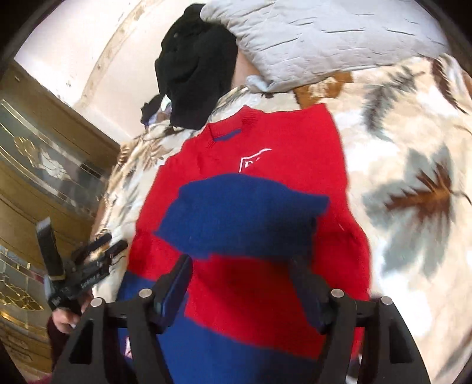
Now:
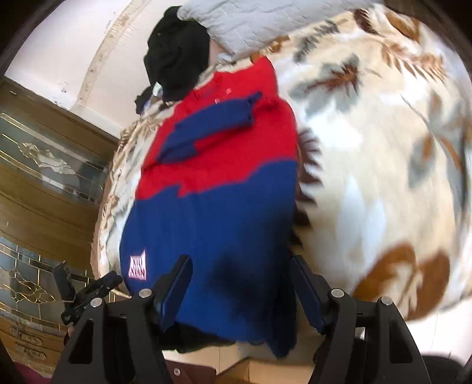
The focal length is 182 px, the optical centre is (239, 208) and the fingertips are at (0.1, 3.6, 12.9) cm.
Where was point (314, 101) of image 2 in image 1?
[398, 239]
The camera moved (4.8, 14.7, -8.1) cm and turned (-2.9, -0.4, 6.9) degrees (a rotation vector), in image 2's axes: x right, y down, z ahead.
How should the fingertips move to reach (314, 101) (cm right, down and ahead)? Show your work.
Same point in image 1: (398, 239)
Lens distortion: too large to triangulate
Depth ≈ 19.6 cm
Right of the camera ≈ 9.9 cm
Down from the camera ≈ -14.1 cm
Offset = (right, down, depth) - fingertips = (9.9, -14.1, 19.6) - (0.1, 3.6, 12.9) = (9.8, -17.7, 6.7) cm
Would closing now pinch that exact spot? no
